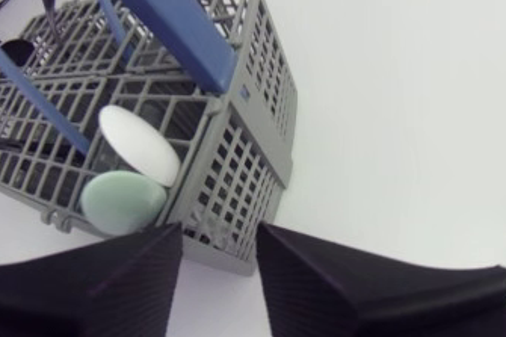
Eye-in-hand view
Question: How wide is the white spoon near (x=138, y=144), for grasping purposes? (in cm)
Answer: 1.5 centimeters

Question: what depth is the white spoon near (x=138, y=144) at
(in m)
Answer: 0.111 meters

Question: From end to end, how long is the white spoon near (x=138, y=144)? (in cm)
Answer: 3.5 centimeters

